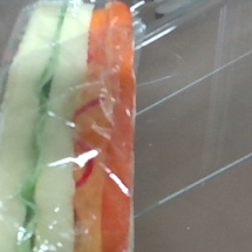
How far is the sandwich at pixel (50, 237) from where the picture was taken in centimeters? Just the number.
13.5
ok so the spot at (47, 150) and the spot at (216, 78), which one is further away from the camera in this shot
spot at (216, 78)
what is distance of the spot at (1, 161) to the camera
Give it in centimeters. Just the number.
14.3
Tell me the distance between the spot at (74, 54) and the sandwich at pixel (50, 237). Give it in centimeters. Just the number.
7.1
